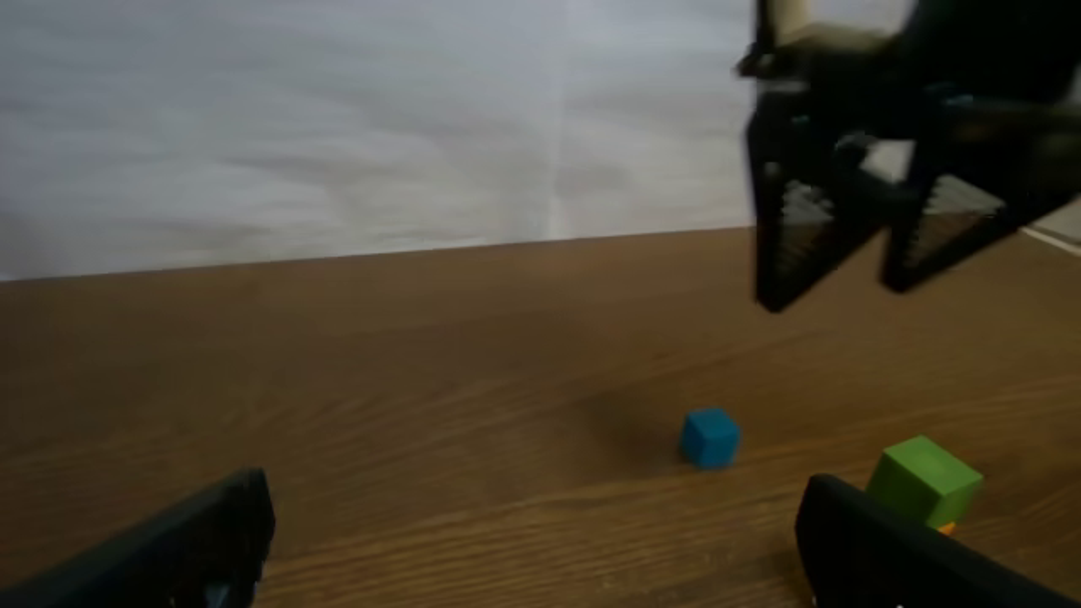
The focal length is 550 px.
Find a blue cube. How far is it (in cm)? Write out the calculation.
Location: (711, 431)
Opposite edges: (681, 438), (738, 438)
Size in the image = 738 - 681 = 57 px
Real size ≈ 3.7 cm
Distance = focal length * real size / size in the image = 550 * 3.7 / 57 = 35.7 cm
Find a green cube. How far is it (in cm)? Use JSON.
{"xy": [924, 483], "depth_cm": 23.5}
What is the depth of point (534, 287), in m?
0.57
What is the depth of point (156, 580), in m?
0.07
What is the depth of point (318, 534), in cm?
30.0
